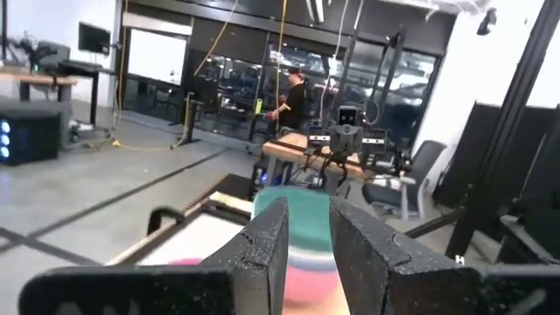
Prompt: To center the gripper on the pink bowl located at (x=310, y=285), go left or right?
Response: right

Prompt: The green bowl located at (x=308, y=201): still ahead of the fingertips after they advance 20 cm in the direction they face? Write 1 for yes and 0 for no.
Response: 1

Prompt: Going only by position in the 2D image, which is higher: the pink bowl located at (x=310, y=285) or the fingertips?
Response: the fingertips

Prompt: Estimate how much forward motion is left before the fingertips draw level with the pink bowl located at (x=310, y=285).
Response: approx. 18.1 cm

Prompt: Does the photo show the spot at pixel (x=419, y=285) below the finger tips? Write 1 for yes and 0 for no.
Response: 1

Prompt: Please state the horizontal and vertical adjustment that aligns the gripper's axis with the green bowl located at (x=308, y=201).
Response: right 2.5 cm and down 13.7 cm

